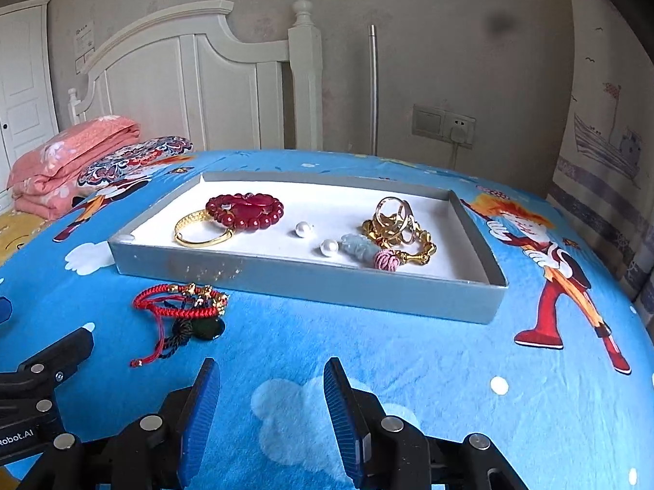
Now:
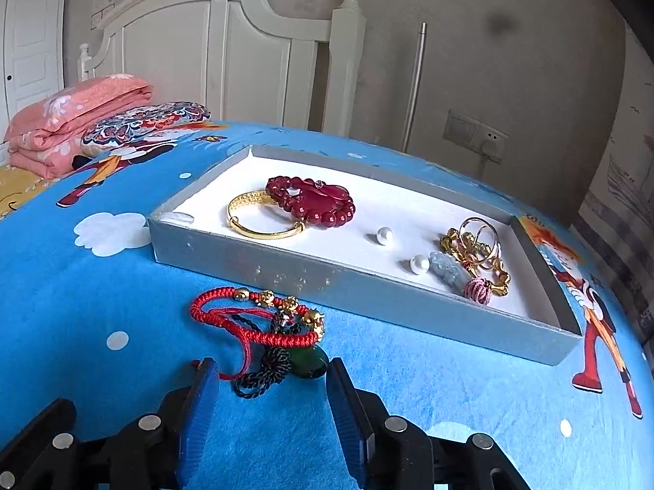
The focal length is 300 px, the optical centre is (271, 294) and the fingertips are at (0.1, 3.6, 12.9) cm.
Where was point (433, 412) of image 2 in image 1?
[317, 366]
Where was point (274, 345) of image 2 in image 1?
[179, 317]
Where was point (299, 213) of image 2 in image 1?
[228, 222]
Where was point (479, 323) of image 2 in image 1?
[386, 289]
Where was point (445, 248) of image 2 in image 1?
[365, 230]
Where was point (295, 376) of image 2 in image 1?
[198, 339]
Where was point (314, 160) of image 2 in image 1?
[257, 176]
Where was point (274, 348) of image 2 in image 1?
[180, 319]
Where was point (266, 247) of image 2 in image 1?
[197, 251]
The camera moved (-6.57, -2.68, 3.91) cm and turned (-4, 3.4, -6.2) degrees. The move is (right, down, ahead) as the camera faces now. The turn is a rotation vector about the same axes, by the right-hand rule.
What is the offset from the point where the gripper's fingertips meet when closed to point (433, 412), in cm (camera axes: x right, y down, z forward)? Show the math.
In image 1: (317, 366)
Lens distortion: too large to triangulate
Depth: about 12.0 cm
Right of the camera: about 7.7 cm
Down from the camera: about 5.6 cm
Offset = (right, down, depth) - fingertips = (7.7, 5.6, 12.0) - (0.1, 3.6, 12.9) = (7.6, 2.0, -0.9) cm
If I closed now, would that point be between the fingertips? no
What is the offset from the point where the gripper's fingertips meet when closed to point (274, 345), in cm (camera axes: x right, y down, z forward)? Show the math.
In image 1: (179, 317)
Lens distortion: small
With the camera's turn undone = (179, 317) rotated by (4, -3.4, 6.2) degrees = (158, 285)
Parallax in x = 158 - 274 = -116 px
Pixels from centre = 158 - 271 = -113 px
Depth = (focal length * move right - pixels from centre * move ahead) / parallax = (300 * (-6.57) - (-113) * 3.91) / (-116) = (-1971 - (-441.83)) / (-116) = -1529.17 / (-116) = 13.2 cm
Right of the camera = (x - centre x) * depth / focal length = (274 - 271) * 13.2 / 300 = 0.1 cm
Down from the camera = (y - centre y) * depth / focal length = (345 - 294) * 13.2 / 300 = 2.2 cm
Offset = (right, down, depth) - fingertips = (0.1, 2.2, 13.2) - (0.1, 3.6, 12.9) = (0.0, -1.4, 0.3) cm
If I closed now, would that point be between the fingertips? maybe
